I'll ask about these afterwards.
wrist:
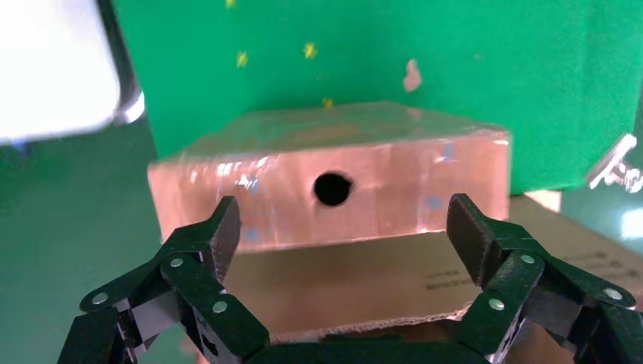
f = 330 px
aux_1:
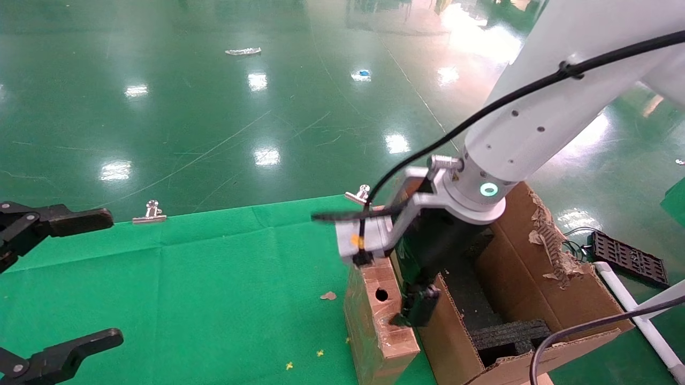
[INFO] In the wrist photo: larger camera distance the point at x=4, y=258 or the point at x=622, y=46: the point at x=4, y=258
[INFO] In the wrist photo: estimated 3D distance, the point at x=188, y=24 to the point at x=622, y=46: 480 mm
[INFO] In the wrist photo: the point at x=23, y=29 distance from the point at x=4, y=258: 324 mm
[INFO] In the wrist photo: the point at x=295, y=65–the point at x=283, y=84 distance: 25 mm
